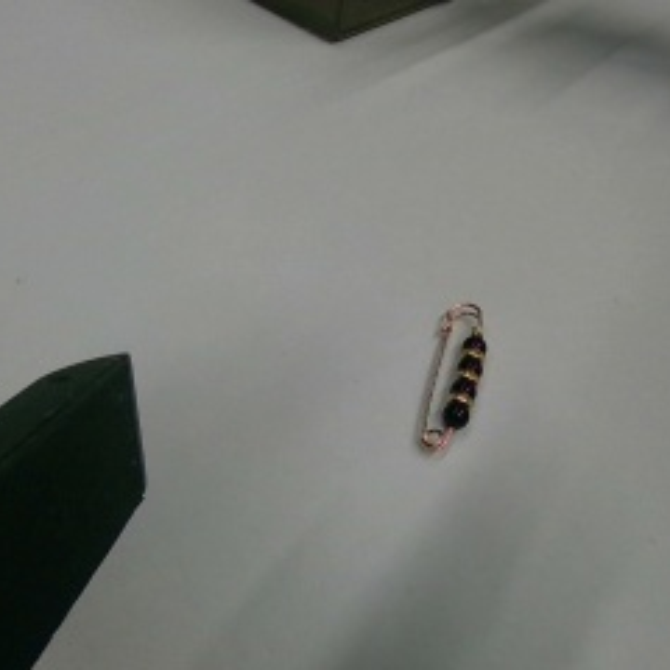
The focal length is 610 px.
Q1. how far away is the pin at <470, 367> from the camera in this shot
A rough figure will do.
A1. 0.18 meters

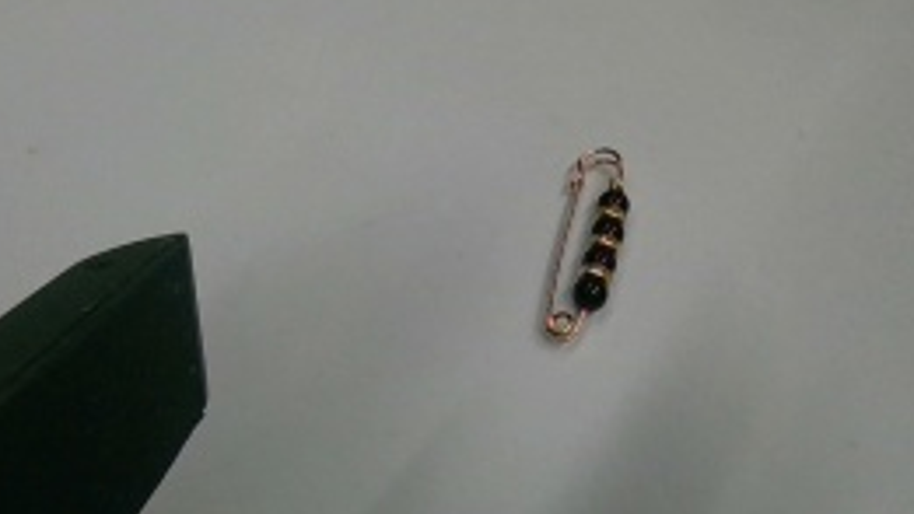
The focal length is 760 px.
Q2. how far away is the pin at <600, 260> from the camera in this shot
A rough figure will do.
A2. 0.17 meters

